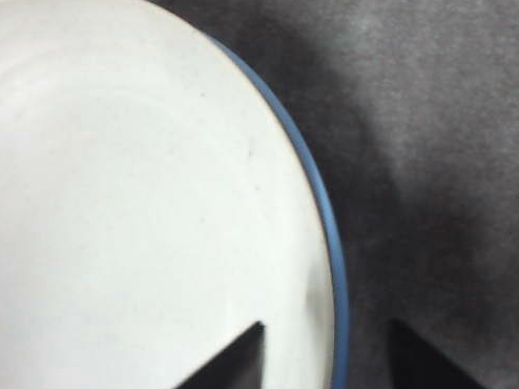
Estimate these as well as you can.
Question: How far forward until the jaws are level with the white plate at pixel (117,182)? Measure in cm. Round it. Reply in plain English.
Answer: Estimated 6 centimetres.

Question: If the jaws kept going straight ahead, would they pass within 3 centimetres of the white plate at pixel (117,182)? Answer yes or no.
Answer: No.

